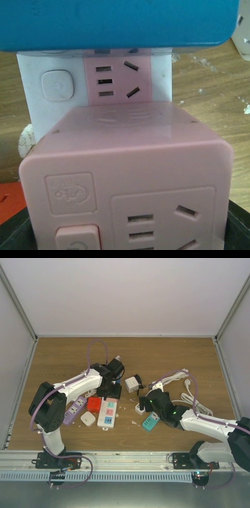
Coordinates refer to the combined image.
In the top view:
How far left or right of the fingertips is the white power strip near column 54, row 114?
Something like 5.0 cm left.
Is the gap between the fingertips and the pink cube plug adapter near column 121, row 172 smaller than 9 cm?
yes
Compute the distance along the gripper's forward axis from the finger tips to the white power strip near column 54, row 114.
I'd say 4.8 cm.
